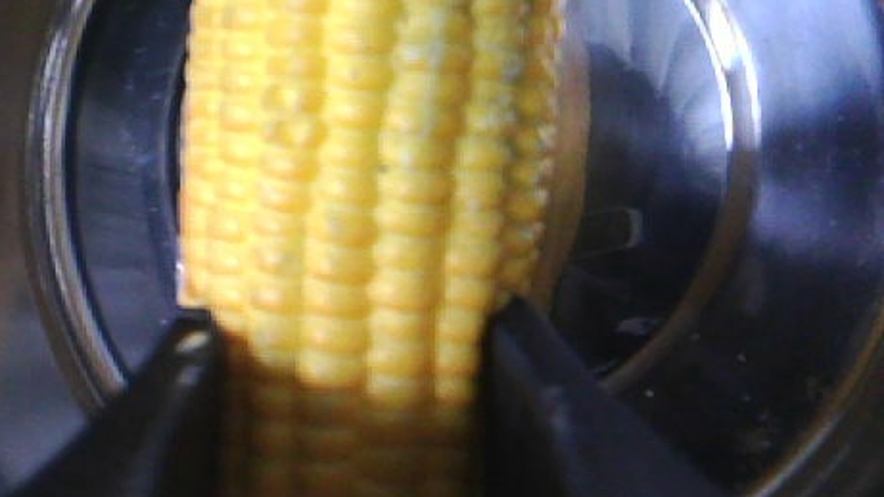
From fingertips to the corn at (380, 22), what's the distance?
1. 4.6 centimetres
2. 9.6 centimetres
1. 4.6 centimetres
